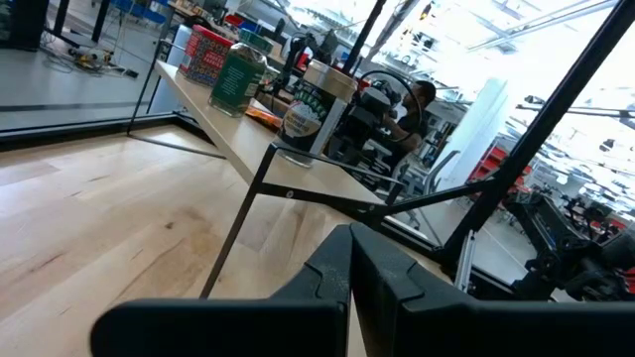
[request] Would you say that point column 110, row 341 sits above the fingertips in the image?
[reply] No.
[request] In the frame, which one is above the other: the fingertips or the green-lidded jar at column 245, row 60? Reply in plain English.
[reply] The green-lidded jar at column 245, row 60 appears above the fingertips in the frame.
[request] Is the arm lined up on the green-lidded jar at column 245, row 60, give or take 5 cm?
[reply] No.
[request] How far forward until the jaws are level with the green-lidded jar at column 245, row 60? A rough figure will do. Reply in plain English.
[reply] Measured along the approach axis, the fingertips are short of the green-lidded jar at column 245, row 60 by 13 in.
